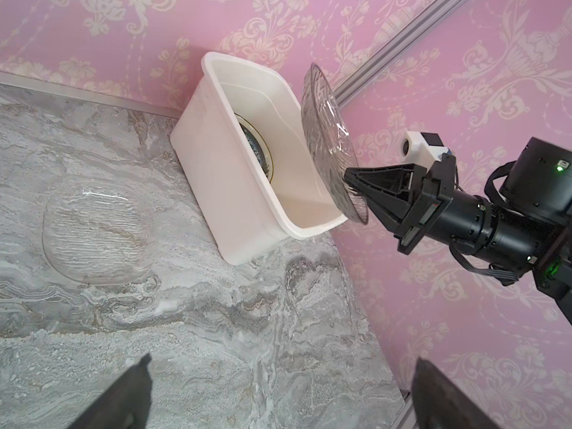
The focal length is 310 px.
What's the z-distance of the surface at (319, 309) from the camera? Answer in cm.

69

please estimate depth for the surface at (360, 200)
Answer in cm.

40

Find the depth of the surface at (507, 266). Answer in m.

0.32

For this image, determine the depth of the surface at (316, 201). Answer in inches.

26

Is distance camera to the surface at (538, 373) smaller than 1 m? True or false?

true

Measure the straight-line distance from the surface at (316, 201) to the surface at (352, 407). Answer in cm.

39

